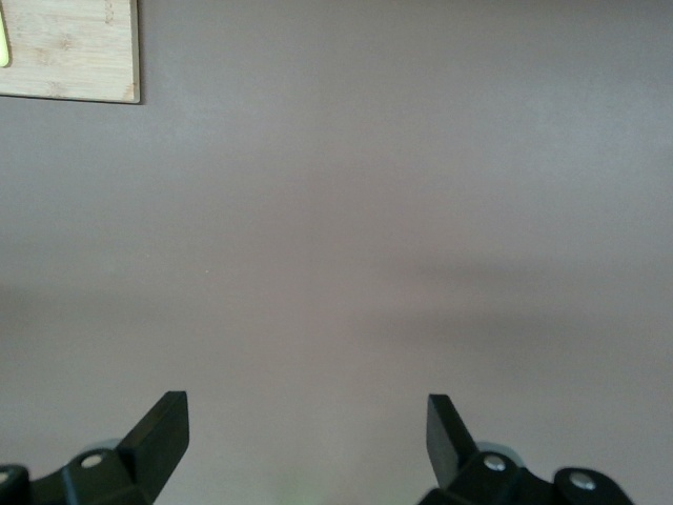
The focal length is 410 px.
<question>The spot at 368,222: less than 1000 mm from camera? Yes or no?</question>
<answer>Yes.</answer>
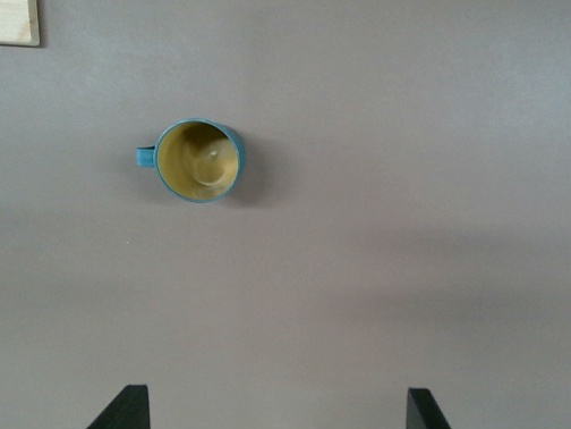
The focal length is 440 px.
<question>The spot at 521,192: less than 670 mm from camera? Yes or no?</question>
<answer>Yes.</answer>
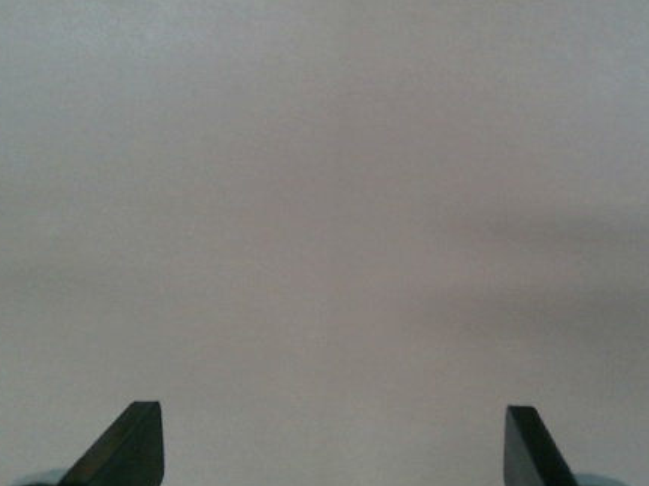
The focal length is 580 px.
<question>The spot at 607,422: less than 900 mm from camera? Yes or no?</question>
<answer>Yes.</answer>
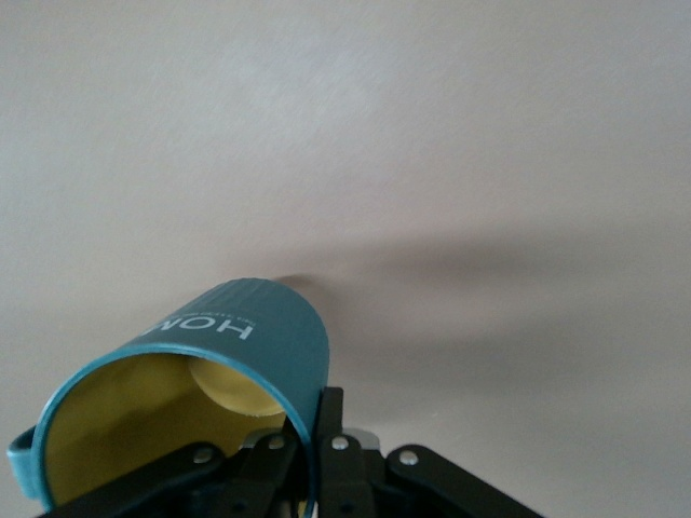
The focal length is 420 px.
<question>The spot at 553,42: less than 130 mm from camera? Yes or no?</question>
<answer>No.</answer>
